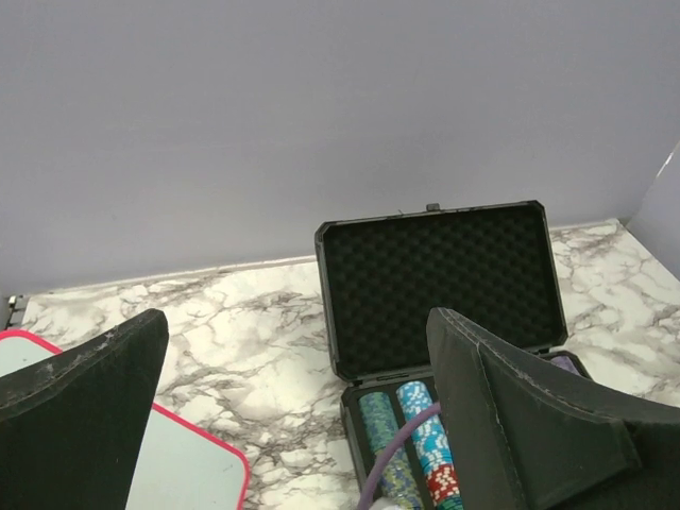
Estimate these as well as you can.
<question>What distance separates the point at (464, 445) from the camera?</question>
<answer>115 millimetres</answer>
<question>How far apart, point to point, are the point at (464, 445) and the point at (172, 70)?</question>
<answer>570 millimetres</answer>
<question>If I'm looking through this camera, how far away is the point at (31, 201)?</question>
<answer>628 millimetres</answer>
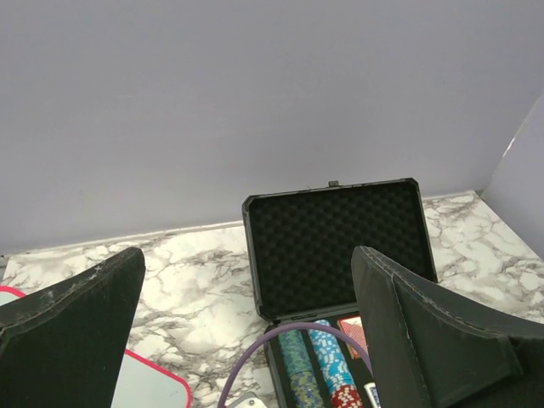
<question>What distance separates the point at (33, 195) from the camera?</question>
<answer>665 millimetres</answer>
<question>How far apart, point to point, are the point at (3, 110) and the point at (241, 110)?</question>
<answer>372 millimetres</answer>
<question>If I'm looking through this camera, how far away is the point at (491, 280)?</question>
<answer>761 millimetres</answer>
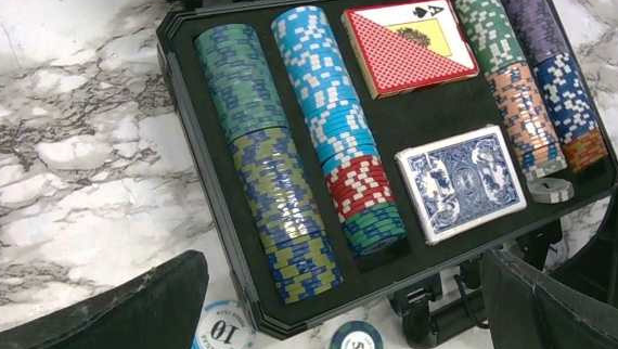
<question>What distance separates the point at (551, 117) from the camera?</question>
<answer>370 millimetres</answer>
<question>How far apart, point to point, are the point at (177, 258) and the point at (486, 218)?</question>
<answer>244 millimetres</answer>
<question>If I'm looking through this camera, how far away is the point at (123, 25)?</question>
<answer>348 millimetres</answer>
